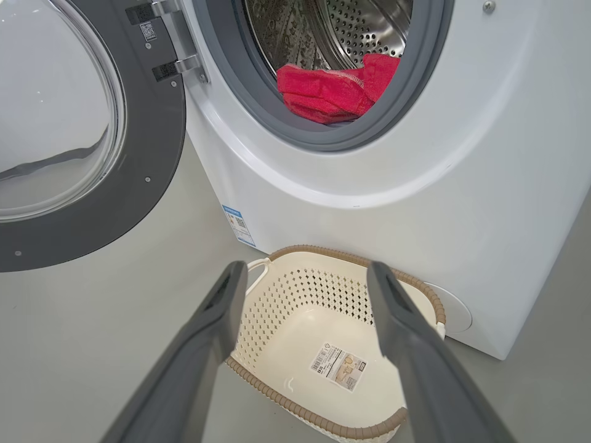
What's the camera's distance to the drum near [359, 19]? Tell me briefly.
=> Estimated at 691 millimetres.
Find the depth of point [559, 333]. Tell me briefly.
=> Close to 460 millimetres.
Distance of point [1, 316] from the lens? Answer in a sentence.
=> Point [1, 316] sits about 795 millimetres away.
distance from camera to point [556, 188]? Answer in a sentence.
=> It's 255 millimetres away.
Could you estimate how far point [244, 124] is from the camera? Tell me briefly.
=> Depth: 514 millimetres.
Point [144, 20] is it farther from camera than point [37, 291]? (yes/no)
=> no
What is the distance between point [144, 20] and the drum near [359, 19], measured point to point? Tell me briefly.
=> Approximately 470 millimetres.
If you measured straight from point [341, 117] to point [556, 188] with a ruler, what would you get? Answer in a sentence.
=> My estimate is 288 millimetres.
